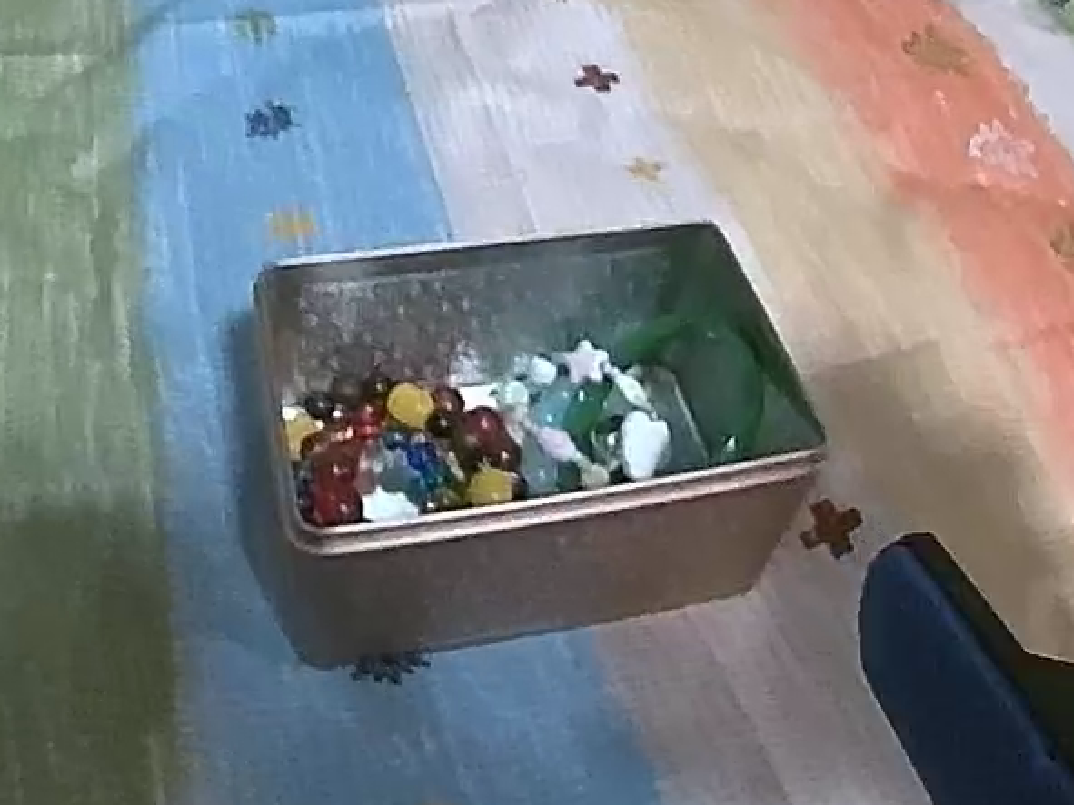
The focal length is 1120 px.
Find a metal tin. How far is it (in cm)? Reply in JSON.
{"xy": [686, 536], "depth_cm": 28.2}
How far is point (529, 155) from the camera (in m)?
0.444
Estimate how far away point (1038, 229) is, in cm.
43.5
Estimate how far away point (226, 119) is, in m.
0.456
